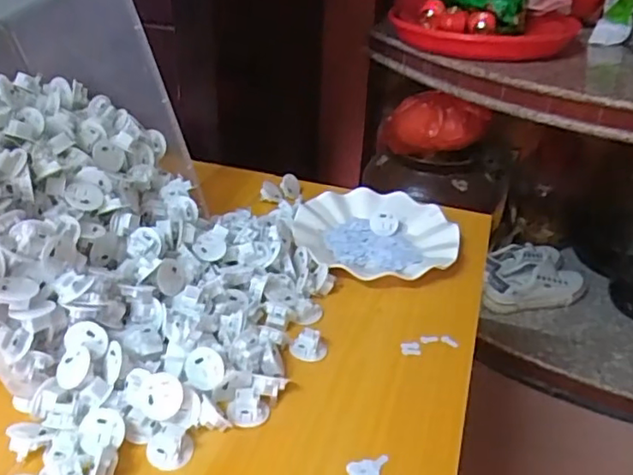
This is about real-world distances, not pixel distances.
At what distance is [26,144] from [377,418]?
0.397 meters

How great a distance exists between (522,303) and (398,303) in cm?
78.0

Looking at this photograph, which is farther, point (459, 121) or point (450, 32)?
point (459, 121)

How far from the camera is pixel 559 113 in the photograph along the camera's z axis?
944mm

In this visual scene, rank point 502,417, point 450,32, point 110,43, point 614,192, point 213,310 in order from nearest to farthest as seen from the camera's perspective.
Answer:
point 213,310
point 110,43
point 450,32
point 502,417
point 614,192

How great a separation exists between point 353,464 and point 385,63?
0.994 m

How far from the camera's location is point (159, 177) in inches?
24.60

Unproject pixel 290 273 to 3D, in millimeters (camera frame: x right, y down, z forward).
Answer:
(-27, 37, 605)

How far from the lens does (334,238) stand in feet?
2.246

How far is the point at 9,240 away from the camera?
45.4 cm

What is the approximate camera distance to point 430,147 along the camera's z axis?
1.241 meters

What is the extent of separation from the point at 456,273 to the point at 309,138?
1.128 metres

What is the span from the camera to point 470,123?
120.9 cm

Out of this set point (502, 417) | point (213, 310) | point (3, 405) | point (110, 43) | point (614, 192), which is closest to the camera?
point (3, 405)

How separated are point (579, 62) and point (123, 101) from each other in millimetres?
825

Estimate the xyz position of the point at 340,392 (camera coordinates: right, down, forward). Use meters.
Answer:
(0.019, 0.128, 0.498)

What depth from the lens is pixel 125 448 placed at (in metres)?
0.432

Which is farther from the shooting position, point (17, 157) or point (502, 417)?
point (502, 417)

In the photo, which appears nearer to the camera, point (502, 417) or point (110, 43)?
point (110, 43)

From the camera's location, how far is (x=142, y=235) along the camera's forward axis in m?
0.537

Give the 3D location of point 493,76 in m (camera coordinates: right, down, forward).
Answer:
(0.298, -0.272, 1.006)

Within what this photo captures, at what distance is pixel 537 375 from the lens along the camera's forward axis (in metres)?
1.184

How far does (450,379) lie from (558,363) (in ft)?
2.487
